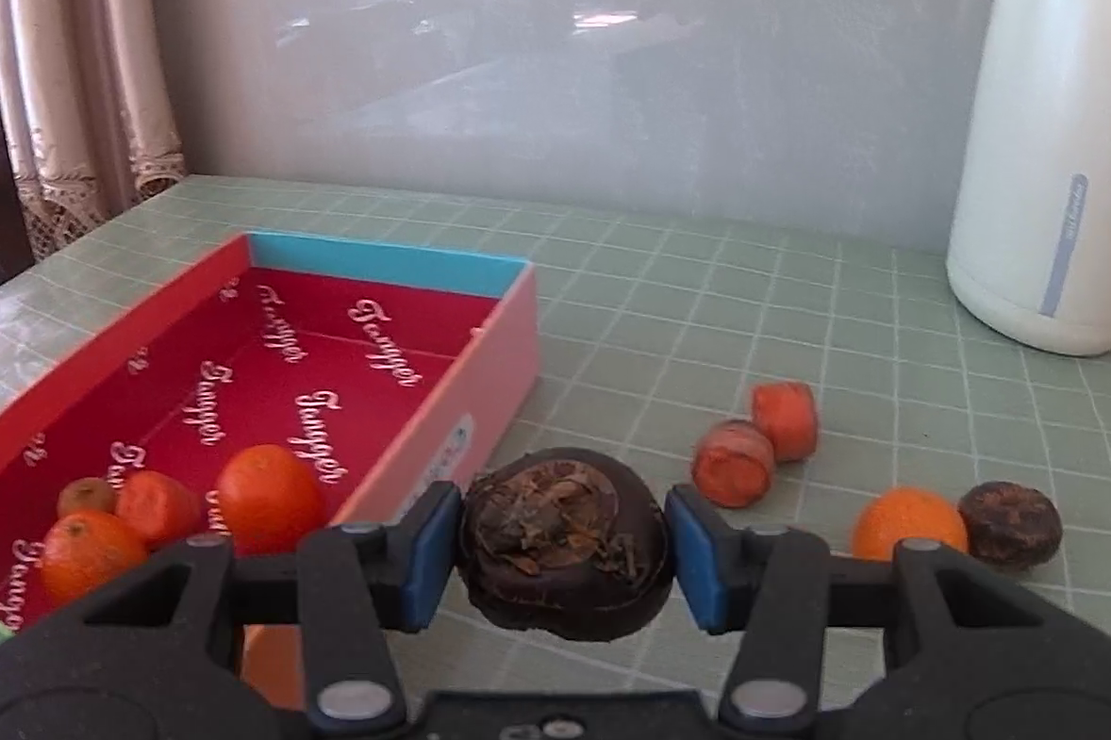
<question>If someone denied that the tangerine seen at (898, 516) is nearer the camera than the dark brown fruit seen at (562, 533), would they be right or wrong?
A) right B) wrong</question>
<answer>A</answer>
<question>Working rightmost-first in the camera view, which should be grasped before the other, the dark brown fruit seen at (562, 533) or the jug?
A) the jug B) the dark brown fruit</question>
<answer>A</answer>
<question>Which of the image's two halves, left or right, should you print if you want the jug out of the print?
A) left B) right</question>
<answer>A</answer>
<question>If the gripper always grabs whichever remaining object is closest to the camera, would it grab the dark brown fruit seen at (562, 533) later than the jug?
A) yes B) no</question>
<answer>B</answer>
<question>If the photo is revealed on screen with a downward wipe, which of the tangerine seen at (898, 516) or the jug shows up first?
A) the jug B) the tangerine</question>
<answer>A</answer>
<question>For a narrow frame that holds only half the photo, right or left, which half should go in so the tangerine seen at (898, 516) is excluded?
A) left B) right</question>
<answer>A</answer>
